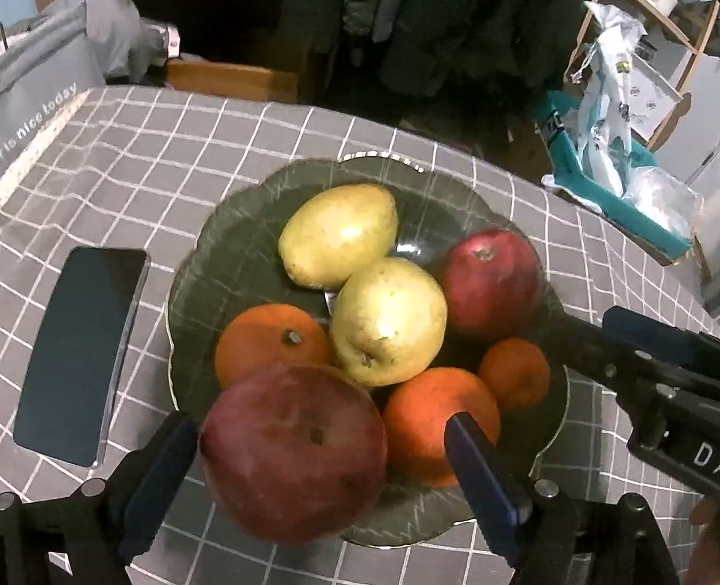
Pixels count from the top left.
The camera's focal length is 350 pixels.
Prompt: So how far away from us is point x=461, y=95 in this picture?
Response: 578 mm

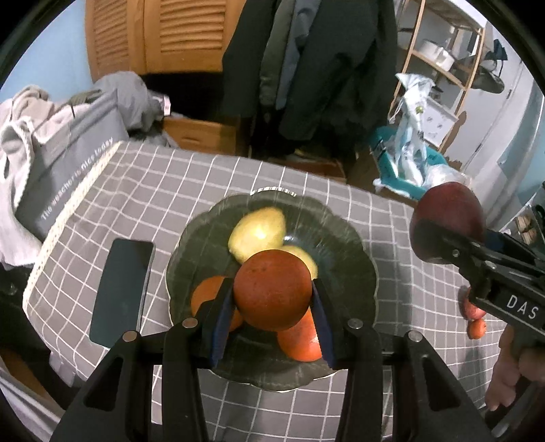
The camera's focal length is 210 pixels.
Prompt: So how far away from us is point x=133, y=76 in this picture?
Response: 433 mm

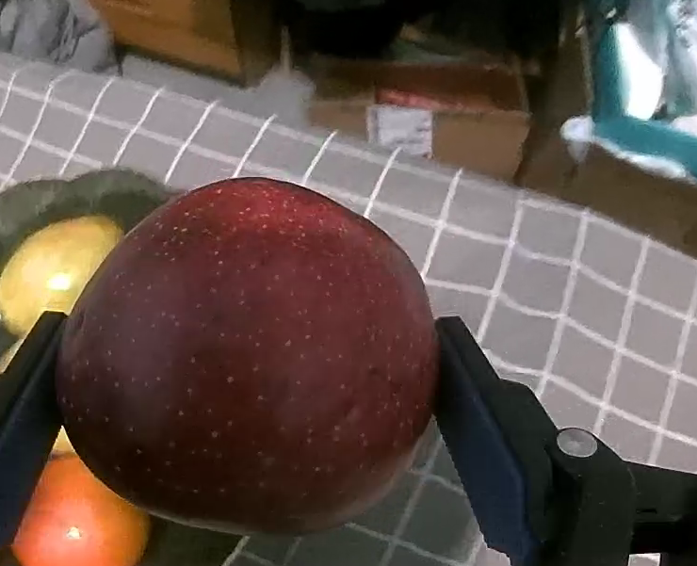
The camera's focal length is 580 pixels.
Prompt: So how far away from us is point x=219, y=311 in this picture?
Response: 79 mm

